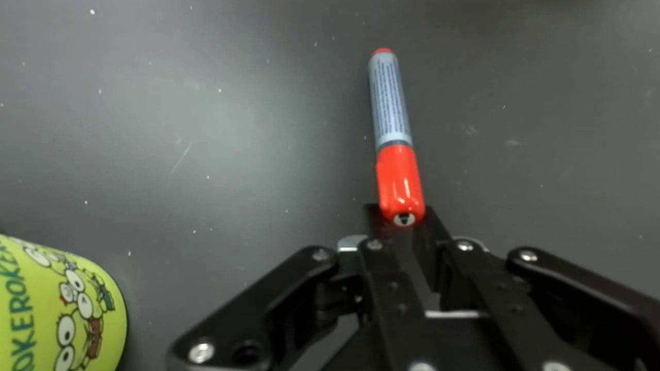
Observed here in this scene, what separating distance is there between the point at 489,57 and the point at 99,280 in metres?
0.27

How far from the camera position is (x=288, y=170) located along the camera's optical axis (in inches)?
8.65

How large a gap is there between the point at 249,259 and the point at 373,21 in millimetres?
177

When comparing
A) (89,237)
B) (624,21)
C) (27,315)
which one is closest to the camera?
(27,315)

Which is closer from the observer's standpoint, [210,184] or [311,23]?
[210,184]

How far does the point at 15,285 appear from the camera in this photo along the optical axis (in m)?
0.12

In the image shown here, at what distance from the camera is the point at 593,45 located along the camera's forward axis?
0.880 feet

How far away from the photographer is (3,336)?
107mm

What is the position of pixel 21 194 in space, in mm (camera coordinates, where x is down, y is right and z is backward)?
(4, -167, -204)

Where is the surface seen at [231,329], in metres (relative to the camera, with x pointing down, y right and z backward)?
(0.033, -0.023, -0.088)

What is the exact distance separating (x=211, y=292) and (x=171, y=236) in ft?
0.12

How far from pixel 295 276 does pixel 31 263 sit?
98 millimetres

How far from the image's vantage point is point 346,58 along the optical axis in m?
0.25

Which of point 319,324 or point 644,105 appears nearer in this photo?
point 319,324

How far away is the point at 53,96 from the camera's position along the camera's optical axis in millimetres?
222

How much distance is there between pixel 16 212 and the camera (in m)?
0.20

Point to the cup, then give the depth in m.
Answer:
(62, 314), 0.136 m

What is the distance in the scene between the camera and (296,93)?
0.773 feet
